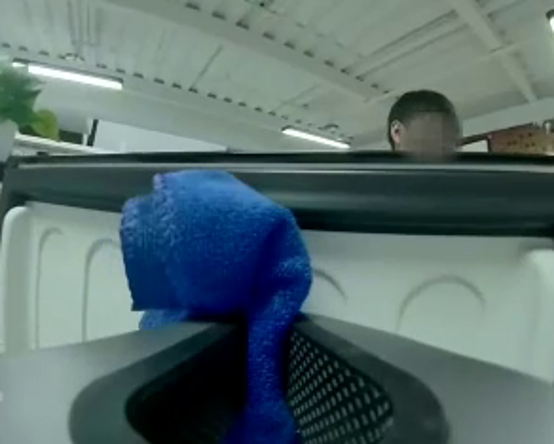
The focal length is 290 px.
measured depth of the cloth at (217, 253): 9.7 cm
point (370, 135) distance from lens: 387.7 cm
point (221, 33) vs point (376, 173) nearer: point (376, 173)
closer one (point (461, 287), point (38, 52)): point (461, 287)
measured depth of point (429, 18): 179.2 cm
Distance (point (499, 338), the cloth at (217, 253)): 12.0 cm
